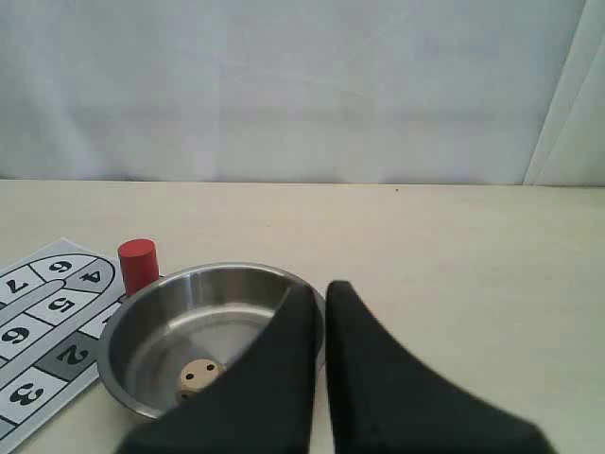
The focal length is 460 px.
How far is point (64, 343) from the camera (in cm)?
41.4
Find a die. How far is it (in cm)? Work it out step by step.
Position in the image: (197, 375)
Edges: (178, 387), (215, 362)
Apparent size = √((215 − 178)² + (387 − 362)²) = 45 px
Physical size ≈ 3.1 cm
Depth = focal length × physical size / apparent size = 460 × 3.1 / 45 = 31.7 cm
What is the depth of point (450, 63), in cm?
64.6
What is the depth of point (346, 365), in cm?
7.8
